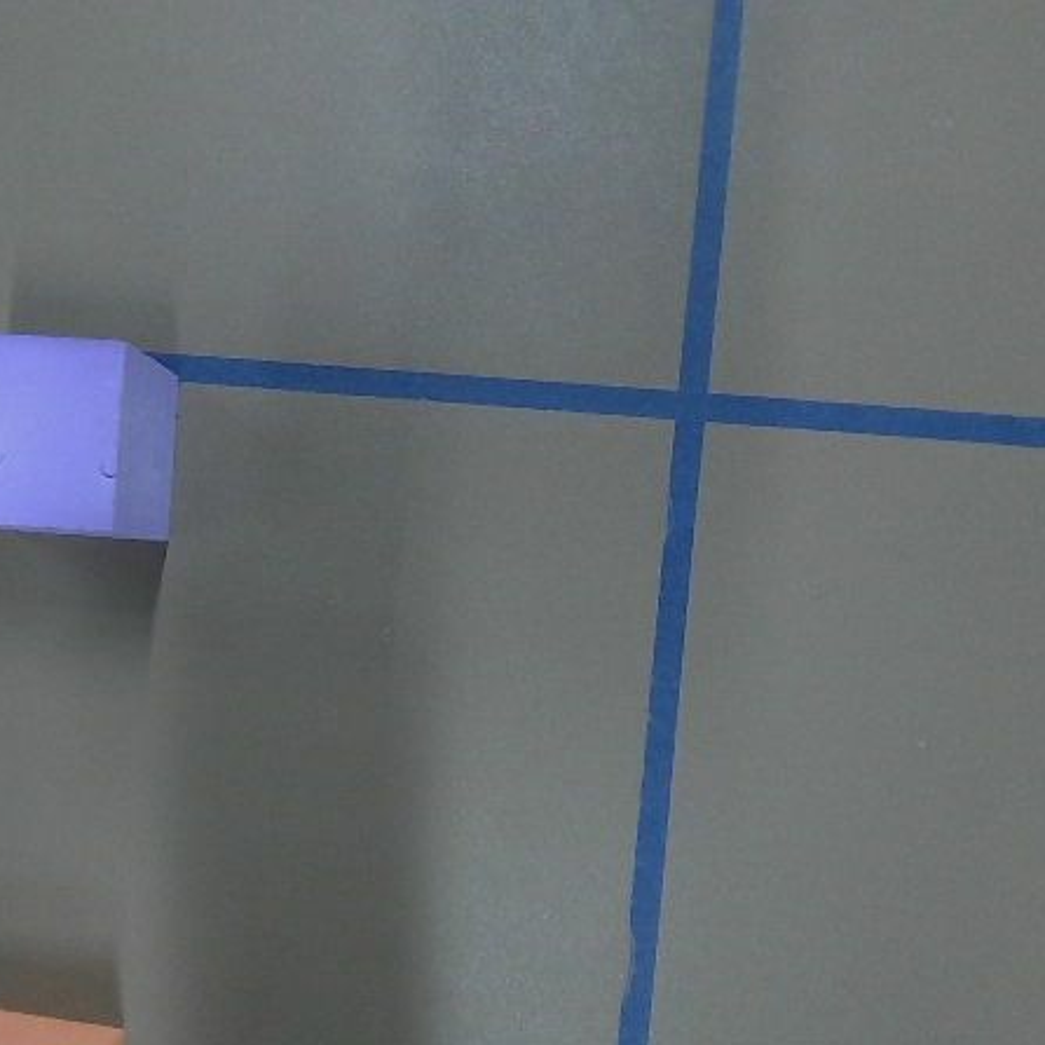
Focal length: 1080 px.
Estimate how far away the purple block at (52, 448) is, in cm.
33.8
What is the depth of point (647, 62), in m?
0.386
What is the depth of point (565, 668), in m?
0.381
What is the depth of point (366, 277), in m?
0.392
